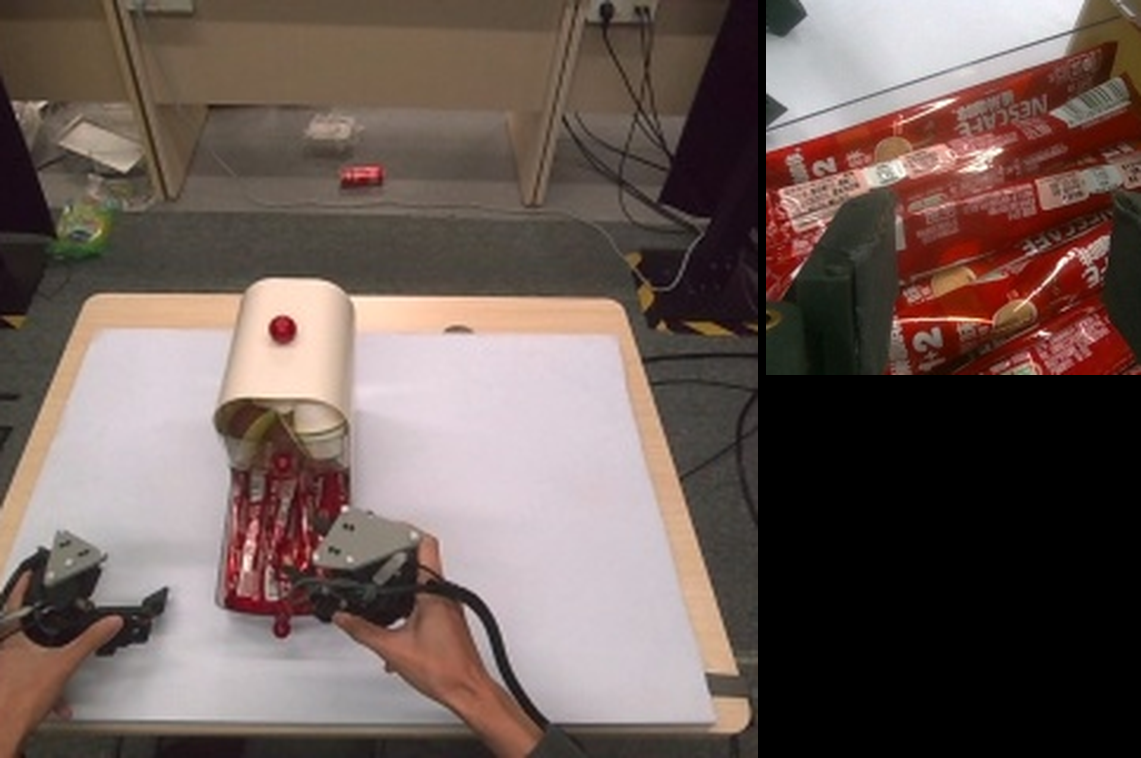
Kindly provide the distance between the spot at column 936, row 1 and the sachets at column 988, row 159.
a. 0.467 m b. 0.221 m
b
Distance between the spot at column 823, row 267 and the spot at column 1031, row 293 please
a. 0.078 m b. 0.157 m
a
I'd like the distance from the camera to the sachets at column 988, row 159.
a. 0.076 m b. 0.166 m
b
